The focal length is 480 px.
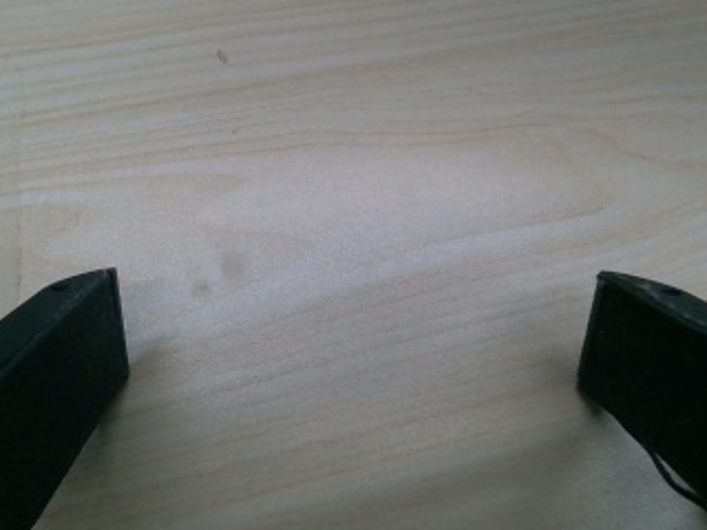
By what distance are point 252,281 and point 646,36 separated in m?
0.140

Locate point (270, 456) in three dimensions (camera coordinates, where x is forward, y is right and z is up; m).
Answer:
(0.090, -0.016, -0.036)

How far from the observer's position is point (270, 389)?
0.095 meters

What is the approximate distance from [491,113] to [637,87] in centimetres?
4.4

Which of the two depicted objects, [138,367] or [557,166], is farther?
[557,166]

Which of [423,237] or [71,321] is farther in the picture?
[423,237]

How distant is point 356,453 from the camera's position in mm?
91

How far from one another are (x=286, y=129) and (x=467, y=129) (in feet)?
0.158

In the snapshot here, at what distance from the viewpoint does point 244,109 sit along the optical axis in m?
0.129

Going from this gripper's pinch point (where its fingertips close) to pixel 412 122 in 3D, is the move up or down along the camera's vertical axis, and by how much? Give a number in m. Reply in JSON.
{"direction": "up", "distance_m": 0.046}

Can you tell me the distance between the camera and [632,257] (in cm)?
11.6

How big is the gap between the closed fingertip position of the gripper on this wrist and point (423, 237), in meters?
0.022

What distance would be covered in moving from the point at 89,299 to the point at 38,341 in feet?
0.042

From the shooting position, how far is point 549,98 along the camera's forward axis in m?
0.138

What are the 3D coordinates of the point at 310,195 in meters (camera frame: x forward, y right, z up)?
(0.118, -0.011, 0.017)

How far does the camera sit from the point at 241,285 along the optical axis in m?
0.105

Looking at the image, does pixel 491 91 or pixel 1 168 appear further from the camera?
pixel 491 91

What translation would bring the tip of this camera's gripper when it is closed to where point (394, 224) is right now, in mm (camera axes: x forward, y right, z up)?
(2, 10, 17)

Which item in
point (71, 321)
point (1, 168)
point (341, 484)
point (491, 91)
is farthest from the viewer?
point (491, 91)

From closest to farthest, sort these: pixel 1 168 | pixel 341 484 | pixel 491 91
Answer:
1. pixel 341 484
2. pixel 1 168
3. pixel 491 91

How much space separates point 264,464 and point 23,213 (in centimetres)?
8.3

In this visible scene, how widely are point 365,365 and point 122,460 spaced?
0.051m

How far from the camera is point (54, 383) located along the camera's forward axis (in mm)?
63

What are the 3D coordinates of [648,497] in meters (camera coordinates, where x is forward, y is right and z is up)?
(0.092, 0.053, -0.042)

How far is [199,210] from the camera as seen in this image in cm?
11.3

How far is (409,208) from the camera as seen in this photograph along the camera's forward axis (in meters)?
0.118

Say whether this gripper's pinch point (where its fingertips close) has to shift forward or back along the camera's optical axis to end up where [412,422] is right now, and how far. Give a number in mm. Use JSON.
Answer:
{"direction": "back", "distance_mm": 19}
